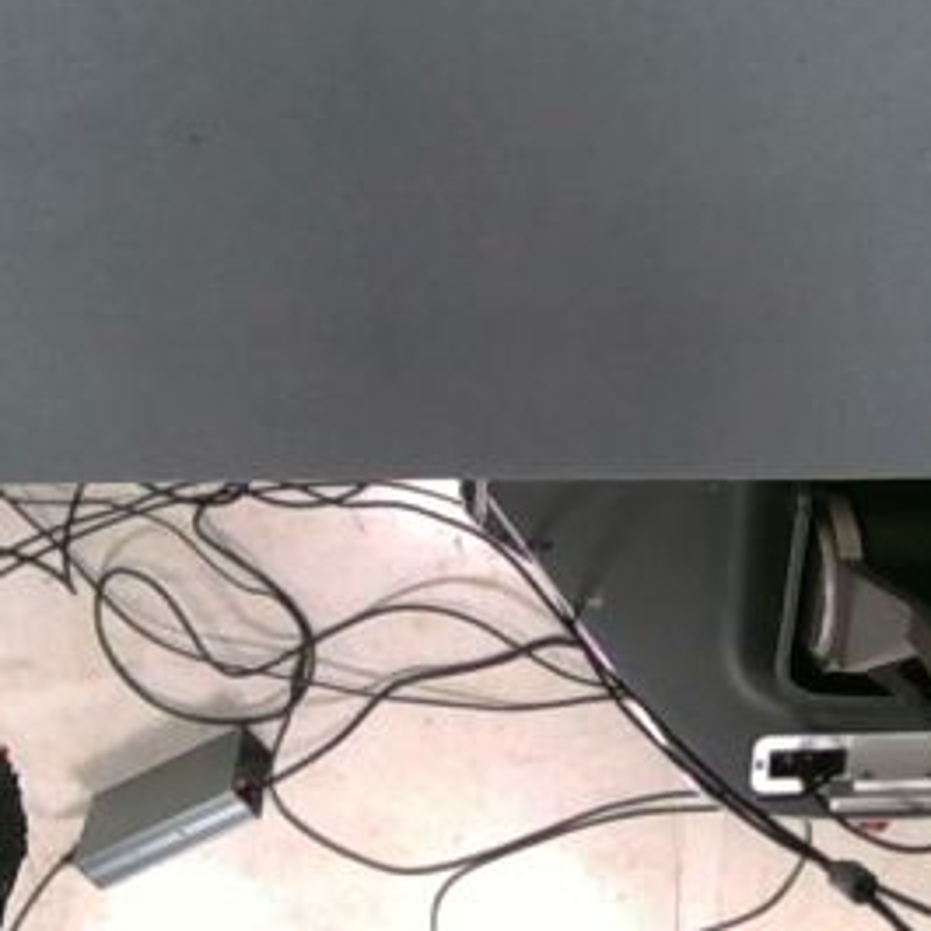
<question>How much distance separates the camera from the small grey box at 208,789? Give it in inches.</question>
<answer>About 57.0 inches from the camera.</answer>
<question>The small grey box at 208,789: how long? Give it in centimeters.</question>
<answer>around 23.9 centimeters</answer>
